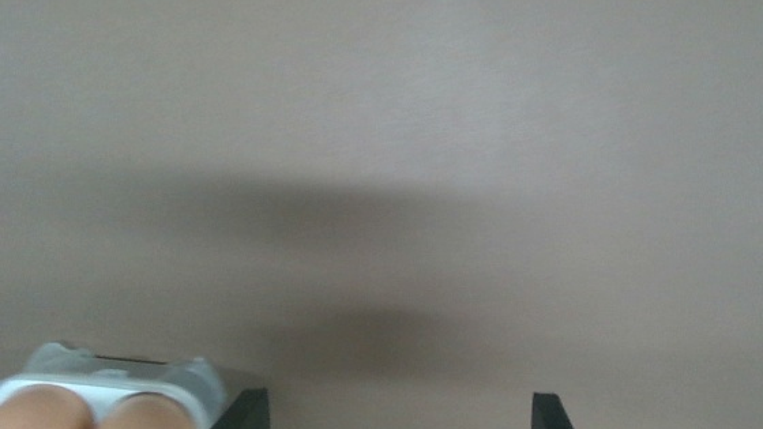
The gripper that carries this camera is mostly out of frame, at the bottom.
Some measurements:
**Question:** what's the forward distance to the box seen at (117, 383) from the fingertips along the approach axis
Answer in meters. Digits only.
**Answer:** 0.084

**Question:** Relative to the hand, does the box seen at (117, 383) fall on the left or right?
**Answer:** left

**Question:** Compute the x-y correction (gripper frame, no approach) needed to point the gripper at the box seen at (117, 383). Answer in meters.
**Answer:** left 0.142, then down 0.028

